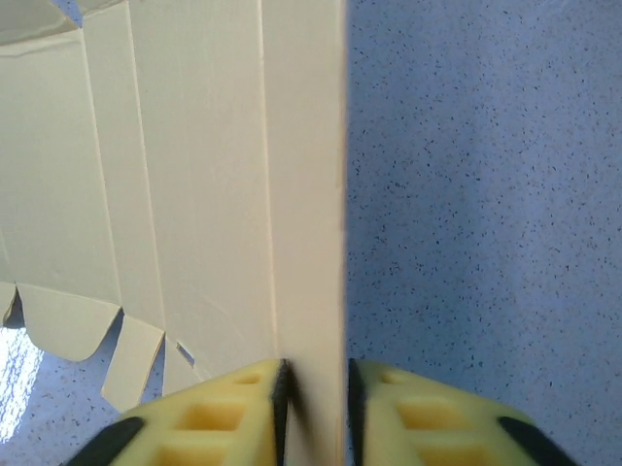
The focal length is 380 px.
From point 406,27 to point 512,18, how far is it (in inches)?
5.26

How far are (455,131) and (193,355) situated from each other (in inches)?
12.66

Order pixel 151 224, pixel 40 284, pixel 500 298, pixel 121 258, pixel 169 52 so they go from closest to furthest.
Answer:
pixel 169 52 → pixel 151 224 → pixel 121 258 → pixel 40 284 → pixel 500 298

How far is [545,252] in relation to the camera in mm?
361

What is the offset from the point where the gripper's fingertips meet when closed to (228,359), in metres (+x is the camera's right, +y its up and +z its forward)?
(-0.033, -0.012, 0.050)

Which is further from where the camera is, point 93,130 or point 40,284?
point 40,284

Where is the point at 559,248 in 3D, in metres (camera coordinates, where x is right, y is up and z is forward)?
(0.239, -0.011, 0.366)

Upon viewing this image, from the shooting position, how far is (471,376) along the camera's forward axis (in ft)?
1.05

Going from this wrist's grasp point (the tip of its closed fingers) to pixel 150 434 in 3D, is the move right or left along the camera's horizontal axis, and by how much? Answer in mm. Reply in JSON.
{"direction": "left", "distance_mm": 27}

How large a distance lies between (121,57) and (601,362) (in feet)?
1.45

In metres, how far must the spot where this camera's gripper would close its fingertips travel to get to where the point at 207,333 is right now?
0.08

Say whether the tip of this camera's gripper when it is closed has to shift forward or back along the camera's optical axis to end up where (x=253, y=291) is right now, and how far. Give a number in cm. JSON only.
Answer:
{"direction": "forward", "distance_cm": 3.2}

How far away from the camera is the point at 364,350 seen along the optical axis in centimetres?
30.7

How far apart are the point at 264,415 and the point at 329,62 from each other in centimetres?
6.4

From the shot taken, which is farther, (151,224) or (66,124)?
(66,124)

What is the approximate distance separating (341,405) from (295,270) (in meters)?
0.03

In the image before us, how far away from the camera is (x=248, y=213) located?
0.12 metres

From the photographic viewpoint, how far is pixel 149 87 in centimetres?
16.1

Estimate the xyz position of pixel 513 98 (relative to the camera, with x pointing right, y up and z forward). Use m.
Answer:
(0.211, 0.145, 0.396)

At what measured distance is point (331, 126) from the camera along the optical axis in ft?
0.23

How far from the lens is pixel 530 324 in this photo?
34.1 centimetres

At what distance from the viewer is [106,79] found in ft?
0.60

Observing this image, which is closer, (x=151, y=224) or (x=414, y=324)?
(x=151, y=224)

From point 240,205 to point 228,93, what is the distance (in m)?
0.04

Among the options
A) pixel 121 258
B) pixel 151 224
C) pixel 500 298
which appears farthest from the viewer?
pixel 500 298

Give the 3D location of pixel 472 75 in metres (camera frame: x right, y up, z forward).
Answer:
(0.167, 0.168, 0.392)

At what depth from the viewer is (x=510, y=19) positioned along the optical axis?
0.42 meters
